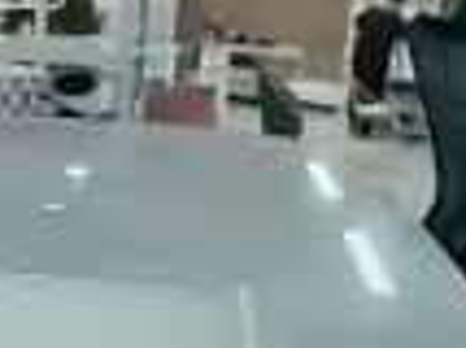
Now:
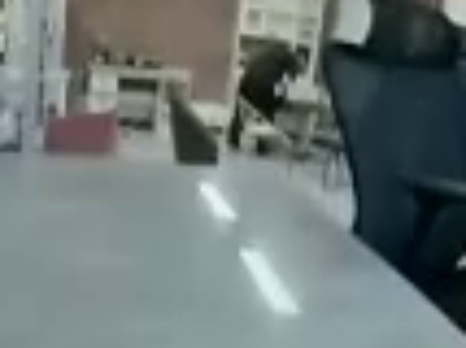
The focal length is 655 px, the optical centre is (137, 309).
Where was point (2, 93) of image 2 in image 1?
[99, 65]
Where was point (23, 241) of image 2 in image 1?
[73, 196]
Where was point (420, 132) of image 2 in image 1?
out of view
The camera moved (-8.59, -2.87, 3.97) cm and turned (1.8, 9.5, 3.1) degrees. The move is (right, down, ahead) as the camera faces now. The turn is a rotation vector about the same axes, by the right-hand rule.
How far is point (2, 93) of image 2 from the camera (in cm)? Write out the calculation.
Same point in image 1: (99, 65)
Lens distortion: too large to triangulate
Depth by eye ≈ 248.6 cm
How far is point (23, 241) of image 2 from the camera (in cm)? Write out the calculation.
Same point in image 1: (73, 196)
Lens distortion: small
With the camera's turn undone = (73, 196) rotated by (-1.8, -9.5, -3.1) degrees = (-45, 221)
Disparity in x = -45 - 23 = -68 px
Pixels from centre = -45 - 137 = -182 px
Depth = (focal length × move right - pixels from centre × move ahead) / disparity = (655 × (-8.59) - (-182) × 3.97) / (-68) = (-5626.45 - (-722.54)) / (-68) = -4903.91 / (-68) = 72.1 cm
